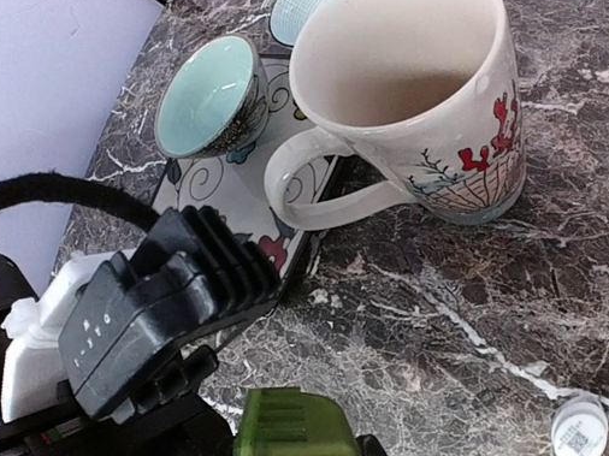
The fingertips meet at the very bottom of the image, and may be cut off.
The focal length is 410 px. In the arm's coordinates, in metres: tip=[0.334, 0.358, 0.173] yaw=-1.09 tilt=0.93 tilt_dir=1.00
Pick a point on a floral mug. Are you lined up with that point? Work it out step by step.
Floral mug: at (403, 75)
Where the gripper would land if lowered vertically: (453, 404)
Gap right in the picture ≈ 0.015 m (as if seen from straight overhead; perspective puts the point's pixel left of the landing spot)
Gap up in the picture ≈ 0.167 m
Picture right, in the arm's axes = (cos(yaw), sin(yaw)) = (cos(-1.09), sin(-1.09)) = (0.462, -0.887)
Picture up, in the arm's axes = (-sin(yaw), cos(yaw)) = (0.887, 0.462)
Move = gap right * picture right + gap up * picture up = 0.015 * (0.462, -0.887) + 0.167 * (0.887, 0.462) = (0.155, 0.064) m
Target = tip + move = (0.334, 0.358) + (0.155, 0.064) = (0.489, 0.422) m
Distance to move = sqrt(0.155^2 + 0.064^2) = 0.168 m
Lined up (within 0.02 m)? 0.168 >= 0.02, so no
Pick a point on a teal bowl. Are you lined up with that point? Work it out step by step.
Teal bowl: at (211, 114)
Where the gripper would land if lowered vertically: (453, 404)
Gap right in the picture ≈ -0.181 m
Gap up in the picture ≈ 0.250 m
Picture right, in the arm's axes = (cos(yaw), sin(yaw)) = (cos(-1.09), sin(-1.09)) = (0.462, -0.887)
Picture up, in the arm's axes = (-sin(yaw), cos(yaw)) = (0.887, 0.462)
Move = gap right * picture right + gap up * picture up = -0.181 * (0.462, -0.887) + 0.250 * (0.887, 0.462) = (0.138, 0.276) m
Target = tip + move = (0.334, 0.358) + (0.138, 0.276) = (0.472, 0.634) m
Distance to move = sqrt(0.138^2 + 0.276^2) = 0.309 m
Lined up (within 0.02 m)? 0.309 >= 0.02, so no
